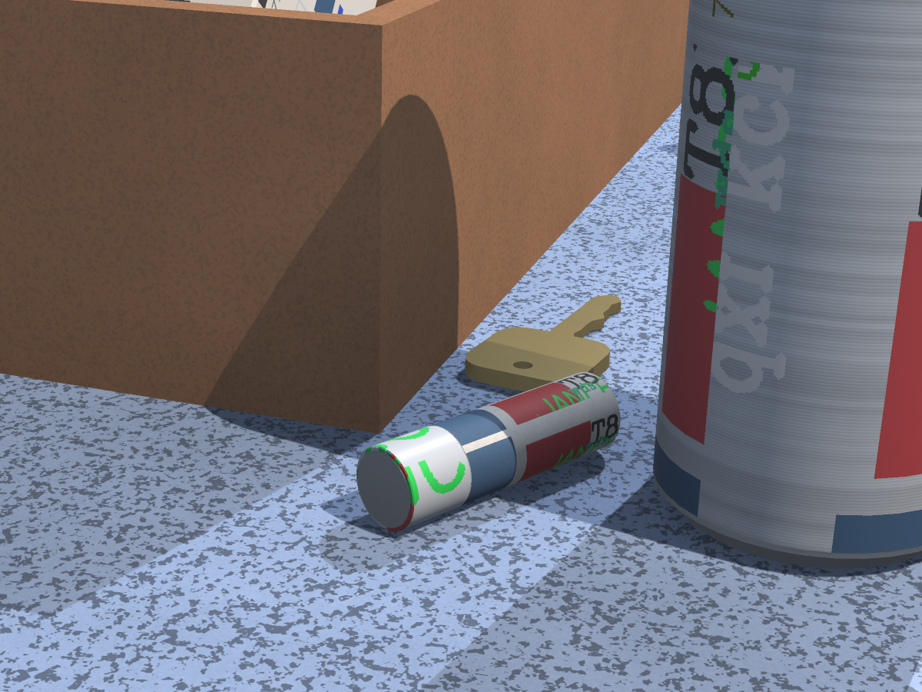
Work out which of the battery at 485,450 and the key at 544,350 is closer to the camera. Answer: battery
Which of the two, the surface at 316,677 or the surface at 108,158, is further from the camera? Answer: surface at 108,158
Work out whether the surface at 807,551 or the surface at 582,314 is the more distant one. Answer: surface at 582,314
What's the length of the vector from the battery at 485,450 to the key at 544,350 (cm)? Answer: 6.8
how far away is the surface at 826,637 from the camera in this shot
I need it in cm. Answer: 22.2
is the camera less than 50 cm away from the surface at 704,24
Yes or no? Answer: yes
